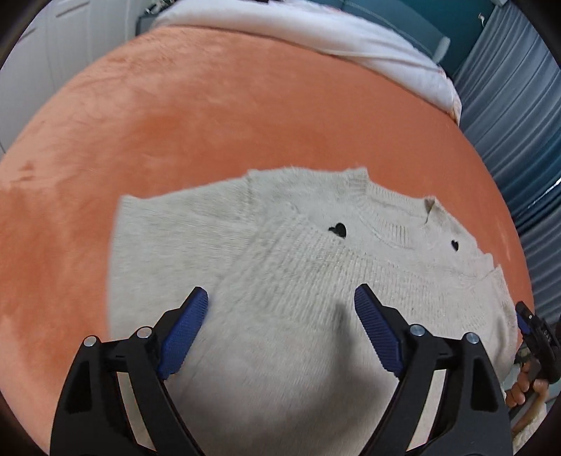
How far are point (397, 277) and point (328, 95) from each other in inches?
14.55

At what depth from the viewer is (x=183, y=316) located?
0.09 m

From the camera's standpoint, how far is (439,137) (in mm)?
559

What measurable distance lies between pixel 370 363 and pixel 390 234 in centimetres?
13.5

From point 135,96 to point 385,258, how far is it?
1.285ft

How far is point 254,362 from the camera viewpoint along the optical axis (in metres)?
0.12

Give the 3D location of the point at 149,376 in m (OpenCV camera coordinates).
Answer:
(-0.041, 0.046, 0.046)

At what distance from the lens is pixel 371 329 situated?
94mm

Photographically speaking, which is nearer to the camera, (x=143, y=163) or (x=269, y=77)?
(x=143, y=163)

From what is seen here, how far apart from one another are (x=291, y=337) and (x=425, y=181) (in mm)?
367

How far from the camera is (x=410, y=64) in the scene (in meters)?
0.72

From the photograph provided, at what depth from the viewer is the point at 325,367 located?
5.17 inches

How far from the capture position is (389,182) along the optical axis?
282mm

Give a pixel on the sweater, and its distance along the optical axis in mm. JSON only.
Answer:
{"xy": [281, 281], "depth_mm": 155}

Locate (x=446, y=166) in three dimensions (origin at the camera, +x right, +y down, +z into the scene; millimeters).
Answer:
(442, -164, 431)

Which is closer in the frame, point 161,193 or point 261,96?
point 161,193

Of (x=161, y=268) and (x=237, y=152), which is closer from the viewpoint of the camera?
(x=161, y=268)

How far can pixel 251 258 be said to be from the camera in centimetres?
15.6
